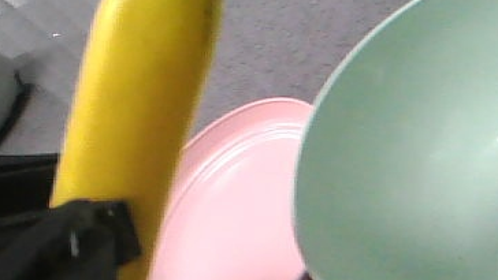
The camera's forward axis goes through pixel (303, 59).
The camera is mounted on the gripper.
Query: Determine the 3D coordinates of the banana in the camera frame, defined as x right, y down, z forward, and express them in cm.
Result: (-3.9, -0.1, 16.8)
